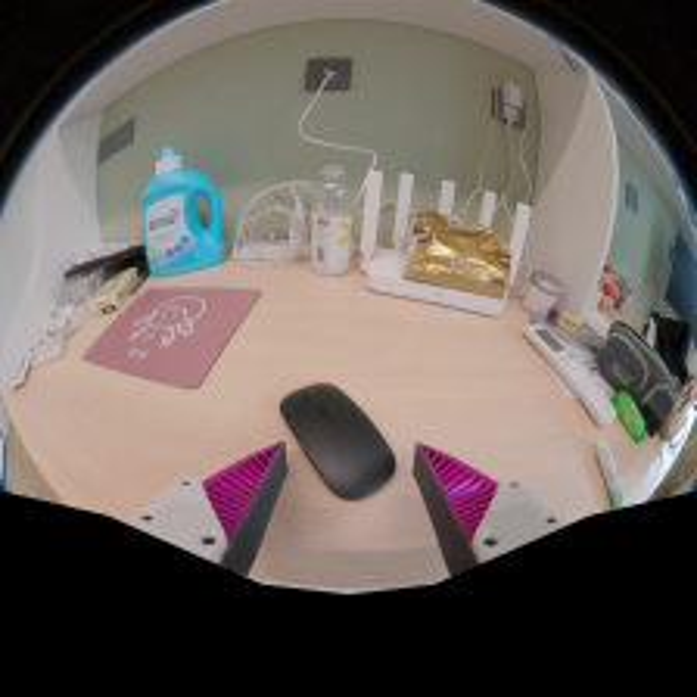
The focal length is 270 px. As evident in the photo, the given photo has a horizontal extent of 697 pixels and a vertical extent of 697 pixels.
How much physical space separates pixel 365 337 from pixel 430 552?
0.240 meters

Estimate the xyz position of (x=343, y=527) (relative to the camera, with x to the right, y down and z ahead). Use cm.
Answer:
(-0.4, 12.3, 15.6)

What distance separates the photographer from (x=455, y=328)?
34.9cm

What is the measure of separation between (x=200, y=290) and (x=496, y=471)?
0.473 metres

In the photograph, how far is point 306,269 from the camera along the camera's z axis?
47.3cm

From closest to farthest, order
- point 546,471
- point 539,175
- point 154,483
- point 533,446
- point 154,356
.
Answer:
point 154,483 → point 546,471 → point 533,446 → point 154,356 → point 539,175

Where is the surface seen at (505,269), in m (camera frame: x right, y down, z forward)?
(0.223, -0.112, 0.330)

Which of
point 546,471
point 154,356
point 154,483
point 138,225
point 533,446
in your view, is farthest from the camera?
point 138,225

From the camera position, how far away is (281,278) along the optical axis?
44.0cm

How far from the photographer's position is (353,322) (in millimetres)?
347

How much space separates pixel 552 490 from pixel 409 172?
54.9cm

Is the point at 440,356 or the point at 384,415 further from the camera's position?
the point at 440,356

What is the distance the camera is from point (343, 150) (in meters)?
0.421

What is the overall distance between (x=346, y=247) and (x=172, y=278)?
350 mm

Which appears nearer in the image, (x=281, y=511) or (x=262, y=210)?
(x=281, y=511)

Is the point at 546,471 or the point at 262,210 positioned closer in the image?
the point at 546,471

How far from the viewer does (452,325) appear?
1.165ft

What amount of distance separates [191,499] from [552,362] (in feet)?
1.299

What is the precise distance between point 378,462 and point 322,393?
74 millimetres

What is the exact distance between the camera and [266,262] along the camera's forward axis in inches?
19.40

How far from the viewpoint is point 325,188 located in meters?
0.366

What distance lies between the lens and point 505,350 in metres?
0.319

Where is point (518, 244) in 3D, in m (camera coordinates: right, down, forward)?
(0.262, -0.160, 0.340)
